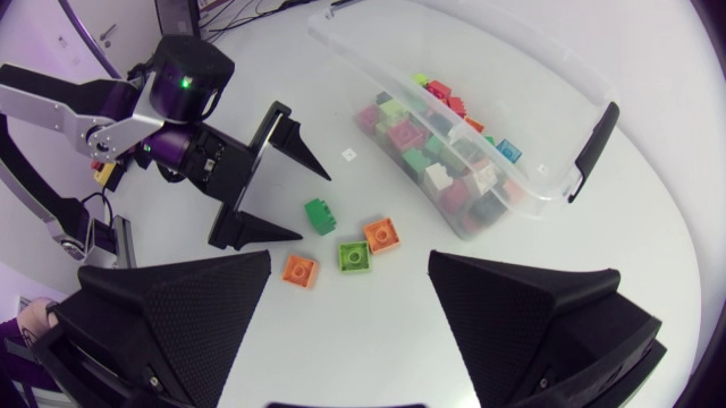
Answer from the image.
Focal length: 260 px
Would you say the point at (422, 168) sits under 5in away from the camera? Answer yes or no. no
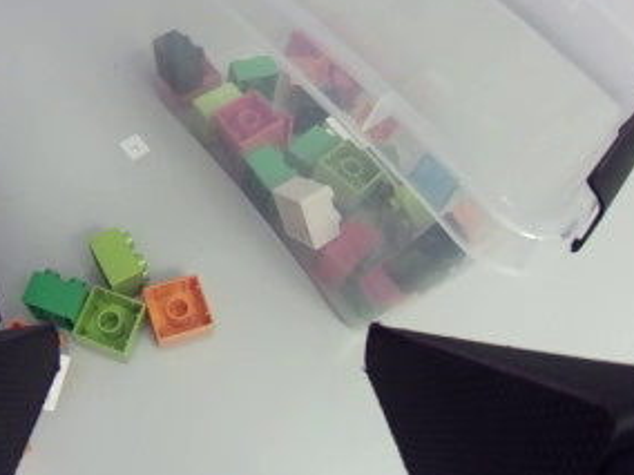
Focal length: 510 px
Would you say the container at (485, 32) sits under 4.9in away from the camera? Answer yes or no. no
